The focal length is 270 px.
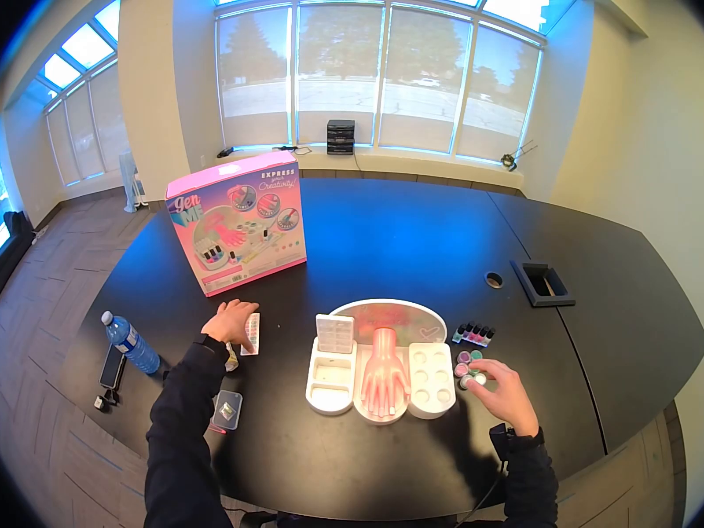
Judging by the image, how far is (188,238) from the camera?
1.733ft

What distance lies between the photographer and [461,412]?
0.469m

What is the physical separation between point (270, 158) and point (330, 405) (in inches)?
20.91

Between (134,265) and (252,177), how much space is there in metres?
0.651

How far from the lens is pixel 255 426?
438 millimetres

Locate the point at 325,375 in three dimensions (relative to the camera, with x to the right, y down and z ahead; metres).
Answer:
(-0.056, 0.228, 0.521)

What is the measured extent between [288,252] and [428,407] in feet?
1.657

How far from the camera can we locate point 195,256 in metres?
0.570

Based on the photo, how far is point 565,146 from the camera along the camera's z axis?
1739 millimetres

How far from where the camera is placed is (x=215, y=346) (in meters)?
0.415

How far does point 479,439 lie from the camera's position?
0.423m

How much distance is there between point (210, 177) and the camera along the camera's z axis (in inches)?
19.61

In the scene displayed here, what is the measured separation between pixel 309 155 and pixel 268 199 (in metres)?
2.069

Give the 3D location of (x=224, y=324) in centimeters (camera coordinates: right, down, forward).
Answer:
(-23.4, 11.0, 44.7)

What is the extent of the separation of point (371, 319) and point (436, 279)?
0.305m

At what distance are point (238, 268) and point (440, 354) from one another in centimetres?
52.4

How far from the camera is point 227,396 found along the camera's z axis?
18.39 inches

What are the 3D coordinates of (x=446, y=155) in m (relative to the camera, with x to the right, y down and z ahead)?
(1.024, -1.184, 2.665)
